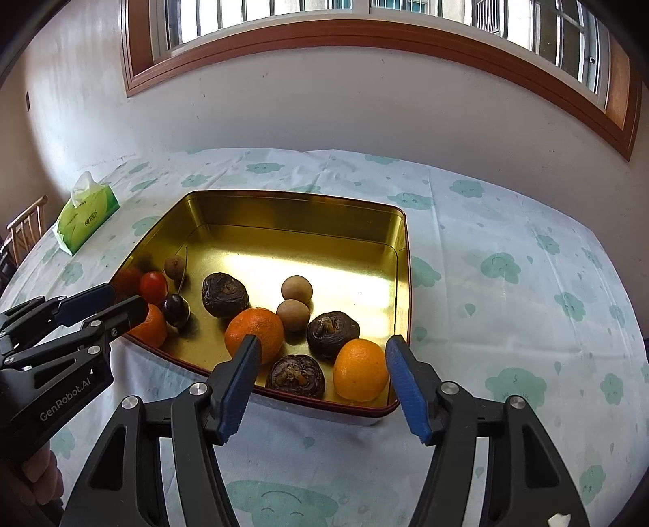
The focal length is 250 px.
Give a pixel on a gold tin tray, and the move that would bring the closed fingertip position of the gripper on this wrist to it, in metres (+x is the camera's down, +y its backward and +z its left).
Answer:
(300, 211), offset (-0.102, -0.120, 0.024)

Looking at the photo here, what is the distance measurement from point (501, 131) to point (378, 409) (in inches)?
23.00

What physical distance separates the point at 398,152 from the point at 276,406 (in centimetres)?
54.2

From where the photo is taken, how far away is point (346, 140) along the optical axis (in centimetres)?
51.2

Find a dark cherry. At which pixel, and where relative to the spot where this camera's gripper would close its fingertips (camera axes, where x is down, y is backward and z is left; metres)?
(175,309), offset (-0.008, -0.046, 0.120)

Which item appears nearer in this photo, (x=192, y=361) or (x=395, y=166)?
(x=192, y=361)

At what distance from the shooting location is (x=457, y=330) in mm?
185

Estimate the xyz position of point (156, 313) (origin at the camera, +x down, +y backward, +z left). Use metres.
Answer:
(0.031, -0.167, 0.134)

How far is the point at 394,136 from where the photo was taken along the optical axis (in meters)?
0.473

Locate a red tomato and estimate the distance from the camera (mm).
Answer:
(153, 284), 177 mm

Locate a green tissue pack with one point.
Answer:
(86, 215)

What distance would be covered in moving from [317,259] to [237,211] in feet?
0.359

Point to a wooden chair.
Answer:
(24, 231)

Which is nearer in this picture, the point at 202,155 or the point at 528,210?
the point at 528,210

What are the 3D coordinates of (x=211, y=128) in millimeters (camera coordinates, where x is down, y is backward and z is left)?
(-414, -564, 316)

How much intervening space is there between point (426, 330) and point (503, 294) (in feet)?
0.351

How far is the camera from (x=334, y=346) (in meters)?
0.162

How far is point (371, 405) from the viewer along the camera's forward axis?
0.147 metres

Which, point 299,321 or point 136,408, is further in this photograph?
point 299,321

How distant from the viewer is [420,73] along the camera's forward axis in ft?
1.151

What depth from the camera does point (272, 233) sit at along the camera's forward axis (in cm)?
26.7

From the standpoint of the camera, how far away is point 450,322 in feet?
0.624
